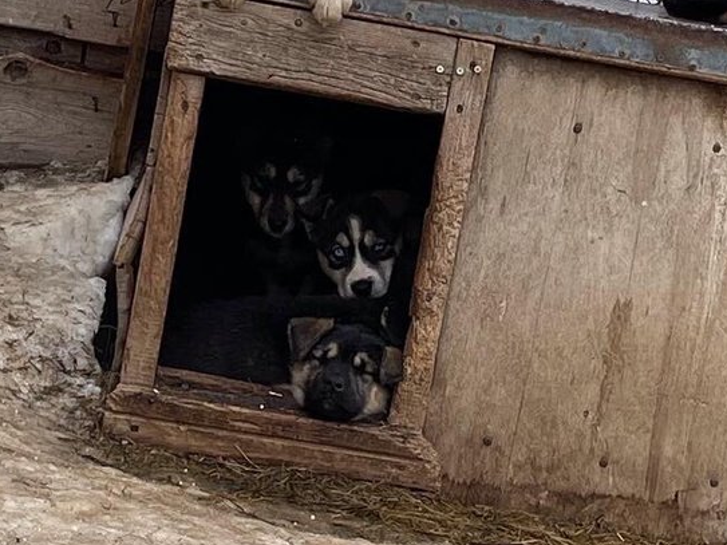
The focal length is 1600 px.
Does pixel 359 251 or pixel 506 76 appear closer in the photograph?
pixel 506 76

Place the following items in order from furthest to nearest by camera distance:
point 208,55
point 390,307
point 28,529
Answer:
point 390,307 > point 208,55 > point 28,529

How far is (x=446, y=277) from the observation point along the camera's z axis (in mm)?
4463

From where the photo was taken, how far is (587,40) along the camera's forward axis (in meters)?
4.31

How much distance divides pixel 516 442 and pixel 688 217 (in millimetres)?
802

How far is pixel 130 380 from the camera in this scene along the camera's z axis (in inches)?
178

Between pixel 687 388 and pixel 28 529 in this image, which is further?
pixel 687 388

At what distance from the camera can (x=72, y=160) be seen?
611 centimetres

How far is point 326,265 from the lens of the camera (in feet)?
19.2

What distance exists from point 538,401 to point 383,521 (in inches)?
22.5

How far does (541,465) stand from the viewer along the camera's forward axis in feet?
14.9

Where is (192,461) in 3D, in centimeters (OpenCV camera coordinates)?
(-48, 53, 450)

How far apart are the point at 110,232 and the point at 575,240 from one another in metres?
1.86

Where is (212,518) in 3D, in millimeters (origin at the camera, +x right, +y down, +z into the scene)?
(-370, 604, 3946)

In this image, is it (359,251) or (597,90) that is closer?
(597,90)

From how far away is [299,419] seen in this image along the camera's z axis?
15.0ft

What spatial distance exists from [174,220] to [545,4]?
1.19 meters

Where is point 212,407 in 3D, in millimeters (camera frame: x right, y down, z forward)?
(-427, 383, 4562)

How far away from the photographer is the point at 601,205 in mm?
4438

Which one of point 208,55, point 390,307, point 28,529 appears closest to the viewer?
point 28,529

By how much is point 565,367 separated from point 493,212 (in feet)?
1.60

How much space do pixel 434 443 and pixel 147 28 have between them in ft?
6.62

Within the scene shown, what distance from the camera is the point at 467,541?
425cm
